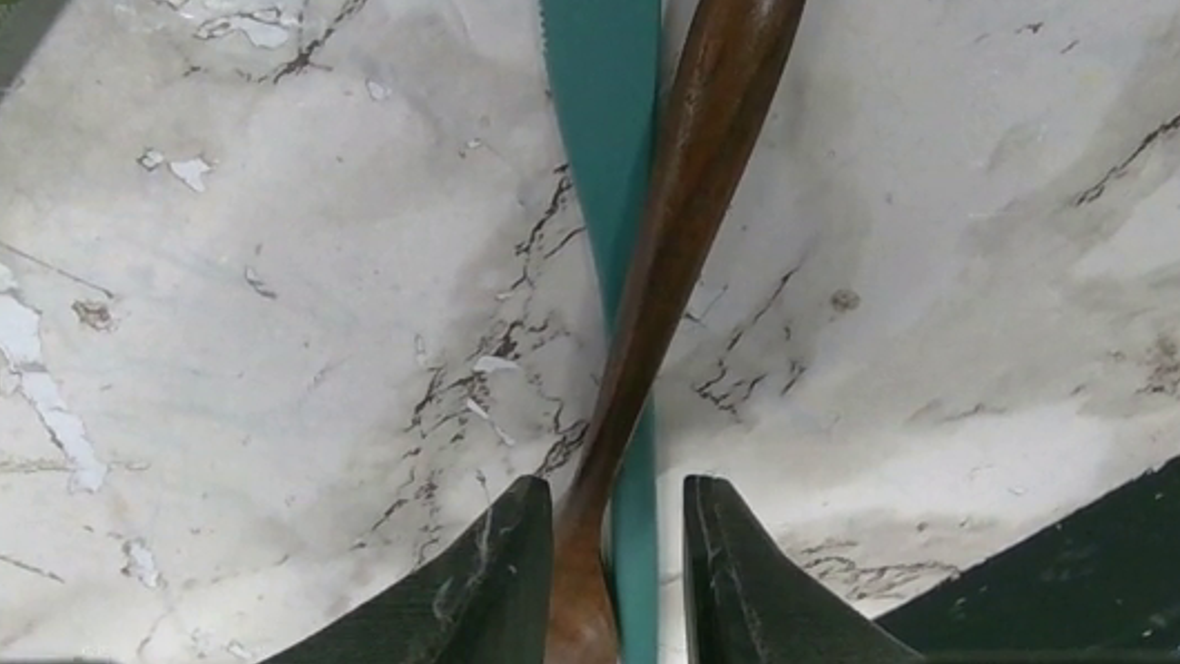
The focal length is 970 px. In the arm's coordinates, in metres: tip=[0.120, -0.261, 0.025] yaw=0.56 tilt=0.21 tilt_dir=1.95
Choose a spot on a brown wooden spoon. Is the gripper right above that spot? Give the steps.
Brown wooden spoon: at (742, 27)
Spot straight below the gripper: (622, 453)
Gap right in the picture ≈ 0.016 m
Gap up in the picture ≈ 0.070 m
Picture right, in the arm's axes = (cos(yaw), sin(yaw)) = (cos(0.56), sin(0.56)) = (0.847, 0.531)
Picture up, in the arm's axes = (-sin(yaw), cos(yaw)) = (-0.531, 0.847)
Move = gap right × picture right + gap up × picture up = 0.016 × (0.847, 0.531) + 0.070 × (-0.531, 0.847) = (-0.024, 0.068) m
Goal = tip + move = (0.120, -0.261) + (-0.024, 0.068) = (0.096, -0.193) m
Distance to move = √((-0.024)² + 0.068²) = 0.072 m
Lined up (within 0.02 m)? 0.072 ≥ 0.02, so no
